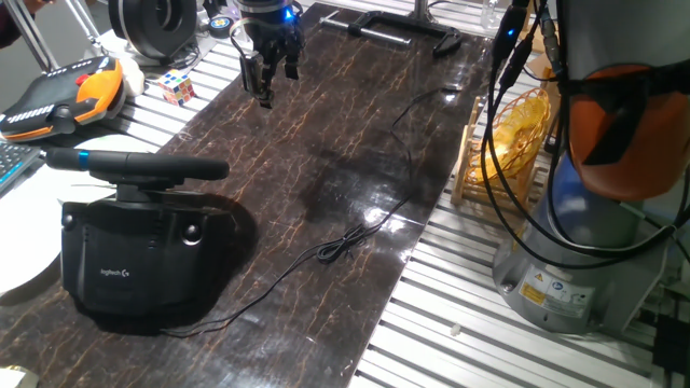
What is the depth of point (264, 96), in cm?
78.4
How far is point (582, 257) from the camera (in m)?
0.650
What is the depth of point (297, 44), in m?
0.829
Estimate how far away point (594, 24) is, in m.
0.454
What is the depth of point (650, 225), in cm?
51.2
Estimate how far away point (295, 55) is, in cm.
81.9
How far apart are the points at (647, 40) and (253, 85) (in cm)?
50.7
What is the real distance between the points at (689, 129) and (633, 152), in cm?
5.0
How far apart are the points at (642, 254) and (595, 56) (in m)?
0.322
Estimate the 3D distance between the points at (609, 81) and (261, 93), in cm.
49.0
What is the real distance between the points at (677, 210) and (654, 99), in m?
0.125
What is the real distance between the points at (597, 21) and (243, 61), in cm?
46.8
